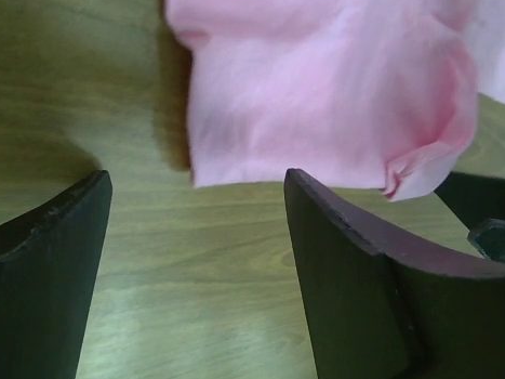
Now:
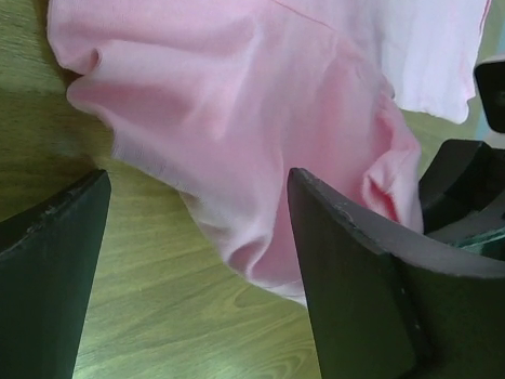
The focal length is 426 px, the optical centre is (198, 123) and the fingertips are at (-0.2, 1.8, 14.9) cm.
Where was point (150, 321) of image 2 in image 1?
[201, 258]
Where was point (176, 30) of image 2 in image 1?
out of view
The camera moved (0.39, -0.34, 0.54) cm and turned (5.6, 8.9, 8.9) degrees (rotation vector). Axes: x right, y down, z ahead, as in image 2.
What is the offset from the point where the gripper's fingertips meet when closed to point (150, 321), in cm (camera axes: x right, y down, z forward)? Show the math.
Match in image 1: (201, 258)
Lens distortion: small, but there's too little parallax to triangulate reliably
Depth by eye ≈ 19.0 cm
Right of the camera ≈ -2.2 cm
Down from the camera ≈ 9.0 cm
From the fingertips = (right, down, depth) - fingertips = (-2.2, 9.0, 19.0) - (-0.2, 1.8, 14.9) = (-2.0, 7.2, 4.1) cm
If I closed now, would that point be between the fingertips? no
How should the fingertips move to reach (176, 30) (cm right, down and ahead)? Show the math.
Match in image 1: out of view, so can't triangulate
Depth by eye ≈ 15.9 cm
Right of the camera = (x - centre x) · depth / focal length = (176 - 198) · 15.9 / 426 = -0.8 cm
Down from the camera = (y - centre y) · depth / focal length = (30 - 123) · 15.9 / 426 = -3.5 cm
From the fingertips = (right, down, depth) - fingertips = (-0.8, -3.5, 15.9) - (-0.2, 1.8, 14.9) = (-0.6, -5.3, 1.0) cm
If I closed now, would that point be between the fingertips? no
